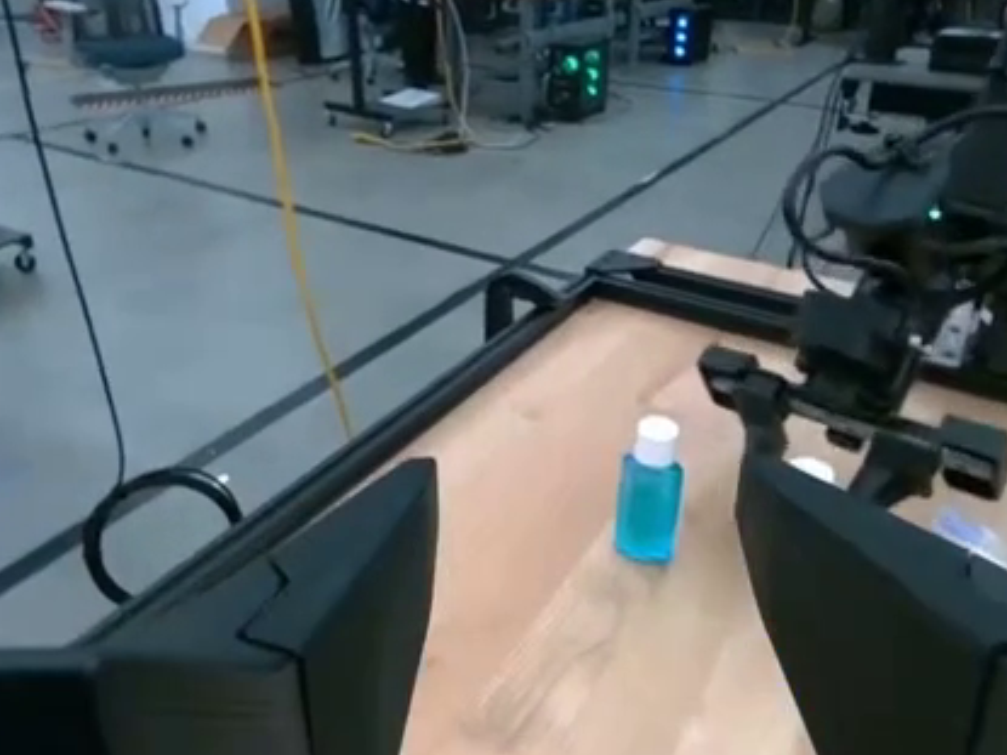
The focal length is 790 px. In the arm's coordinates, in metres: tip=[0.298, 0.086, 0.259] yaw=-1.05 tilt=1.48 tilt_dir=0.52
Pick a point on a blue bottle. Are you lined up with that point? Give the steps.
Blue bottle: pixel (653, 472)
Spot straight below the gripper: below the picture
Gap right in the picture ≈ 0.073 m
Gap up in the picture ≈ 0.273 m
Picture right, in the arm's axes = (cos(yaw), sin(yaw)) = (cos(-1.05), sin(-1.05)) = (0.498, -0.867)
Picture up, in the arm's axes = (-sin(yaw), cos(yaw)) = (0.867, 0.498)
Move = gap right · picture right + gap up · picture up = 0.073 · (0.498, -0.867) + 0.273 · (0.867, 0.498) = (0.273, 0.073) m
Target = tip + move = (0.298, 0.086) + (0.273, 0.073) = (0.571, 0.159) m
Distance to move = √(0.273² + 0.073²) = 0.283 m
Lined up (within 0.02 m)? 0.283 ≥ 0.02, so no
